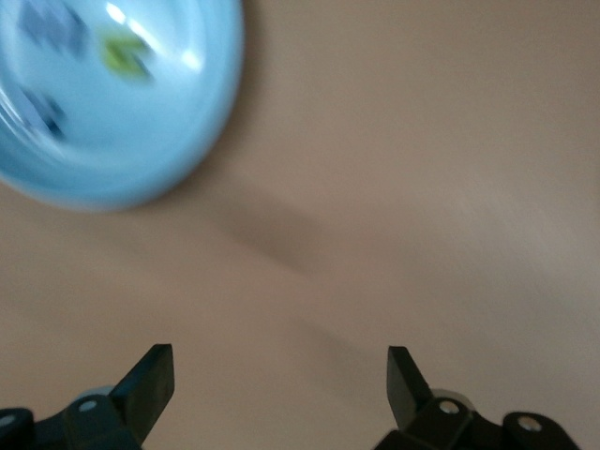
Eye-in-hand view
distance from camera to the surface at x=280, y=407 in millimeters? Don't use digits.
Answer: Two hundred seventy millimetres.
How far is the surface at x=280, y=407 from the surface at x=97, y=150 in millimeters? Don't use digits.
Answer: Two hundred nineteen millimetres.
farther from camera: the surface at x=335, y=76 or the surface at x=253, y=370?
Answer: The surface at x=253, y=370.
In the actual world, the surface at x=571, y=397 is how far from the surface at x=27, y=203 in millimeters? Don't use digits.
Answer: Three hundred ninety-seven millimetres.
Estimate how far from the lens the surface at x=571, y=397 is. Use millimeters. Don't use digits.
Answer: Two hundred forty-seven millimetres.
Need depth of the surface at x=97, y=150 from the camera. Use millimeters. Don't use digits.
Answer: Two hundred twenty-nine millimetres.
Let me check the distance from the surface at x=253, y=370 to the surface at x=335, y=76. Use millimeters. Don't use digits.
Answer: Two hundred seven millimetres.
